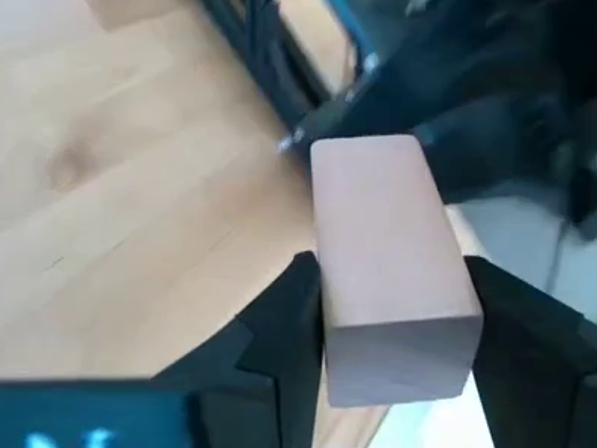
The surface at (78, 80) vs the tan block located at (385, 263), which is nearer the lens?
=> The tan block located at (385, 263).
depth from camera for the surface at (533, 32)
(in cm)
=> Around 15.3 centimetres.
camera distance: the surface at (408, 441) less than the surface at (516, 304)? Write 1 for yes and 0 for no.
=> 0
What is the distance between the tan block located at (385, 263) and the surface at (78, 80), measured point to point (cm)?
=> Around 35.0 centimetres.
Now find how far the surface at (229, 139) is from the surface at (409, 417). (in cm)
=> Around 30.5 centimetres.
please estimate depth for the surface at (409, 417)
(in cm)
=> Around 44.6 centimetres.
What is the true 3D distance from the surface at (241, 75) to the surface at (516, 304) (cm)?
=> Around 44.0 centimetres.
